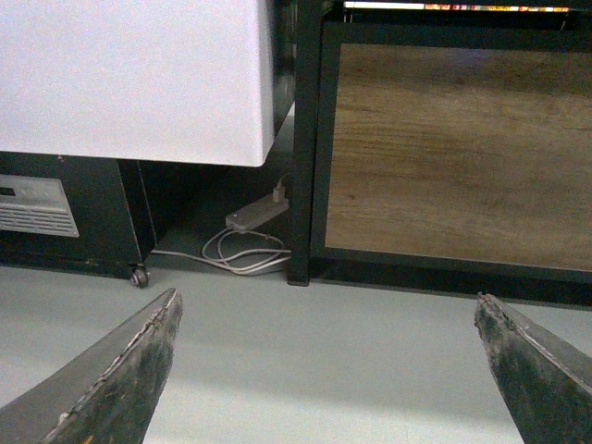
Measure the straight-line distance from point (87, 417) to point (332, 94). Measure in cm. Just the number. 65.7
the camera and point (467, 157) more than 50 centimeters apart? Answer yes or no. Yes.
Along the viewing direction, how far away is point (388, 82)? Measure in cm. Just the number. 63.3
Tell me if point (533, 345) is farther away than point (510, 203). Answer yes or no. No.
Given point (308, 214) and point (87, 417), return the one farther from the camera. point (308, 214)
